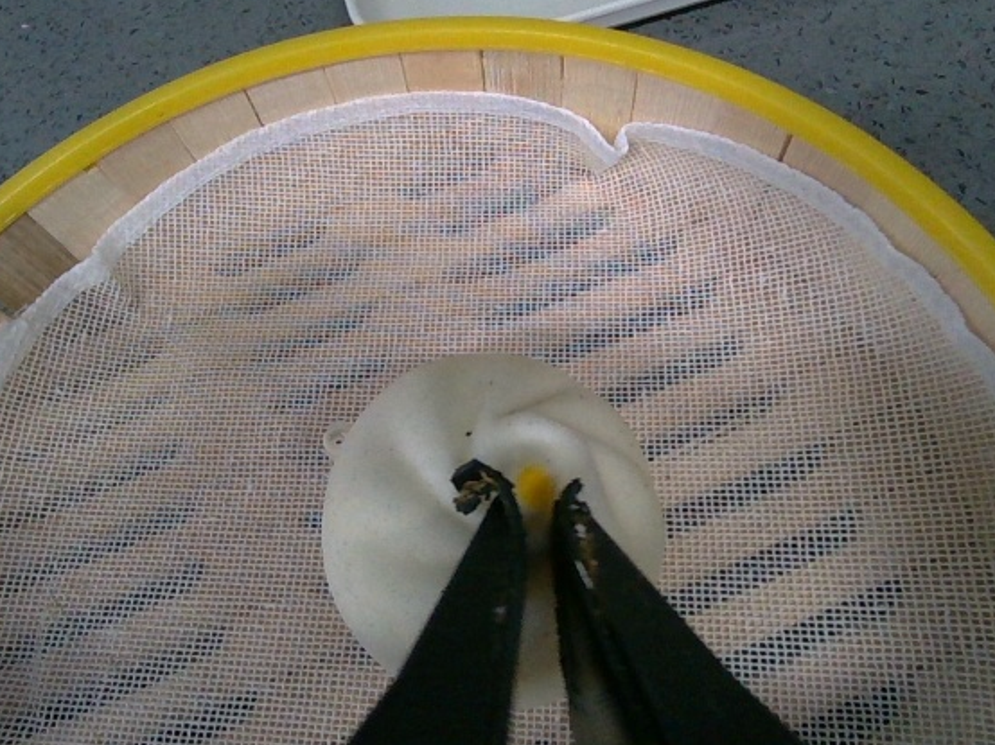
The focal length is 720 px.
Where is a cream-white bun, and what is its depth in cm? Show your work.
Location: (512, 413)
Opposite edges: (373, 655), (589, 389)
Apparent size = √((589 − 373)² + (655 − 389)²) = 343 px
Real size ≈ 5.0 cm
Depth = focal length × real size / apparent size = 720 × 5.0 / 343 = 10.5 cm
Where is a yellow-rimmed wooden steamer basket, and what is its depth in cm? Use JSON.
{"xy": [45, 218], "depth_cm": 14.7}
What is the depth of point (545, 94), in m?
0.153
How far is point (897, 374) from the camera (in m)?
0.131
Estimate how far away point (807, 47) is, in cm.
21.4
